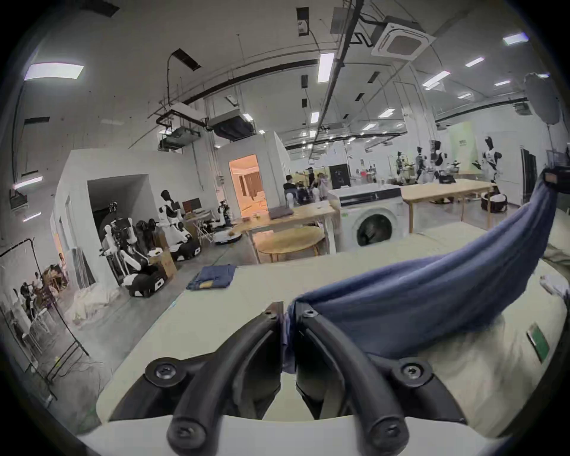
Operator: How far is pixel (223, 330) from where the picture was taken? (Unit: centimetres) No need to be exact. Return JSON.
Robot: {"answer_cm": 51}
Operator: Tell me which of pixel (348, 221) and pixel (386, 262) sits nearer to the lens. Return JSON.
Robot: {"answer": "pixel (386, 262)"}
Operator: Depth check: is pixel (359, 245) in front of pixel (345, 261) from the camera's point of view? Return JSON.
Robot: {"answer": false}
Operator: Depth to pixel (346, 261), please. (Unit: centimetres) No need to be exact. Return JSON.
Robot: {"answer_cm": 84}
